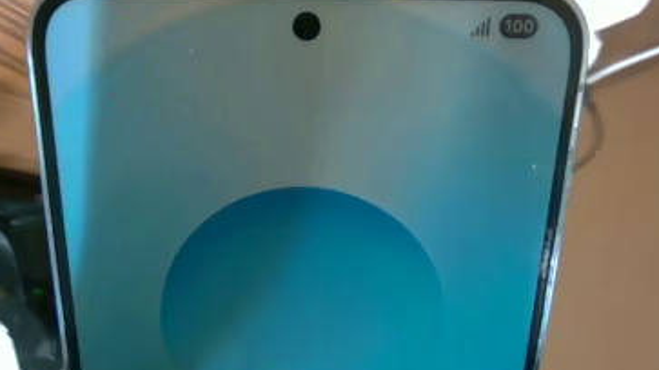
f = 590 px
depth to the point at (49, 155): 3in.
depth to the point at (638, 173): 35in.
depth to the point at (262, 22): 3in.
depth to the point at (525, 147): 3in.
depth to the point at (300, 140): 3in.
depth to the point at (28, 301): 17in.
